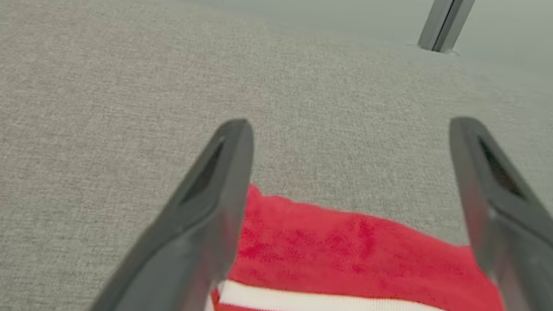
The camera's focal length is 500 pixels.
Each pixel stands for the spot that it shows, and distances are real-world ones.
Prompt: Between point (103, 207) and point (460, 15), what's the distance? Roughly is fine.
Response: 61 centimeters.

Prompt: How far are point (211, 202) and point (31, 179) from each other? Roughly is fine.
Response: 19 centimeters.

Prompt: Estimate the camera's range to point (31, 179). Roughly is fine.
Response: 25 centimeters.

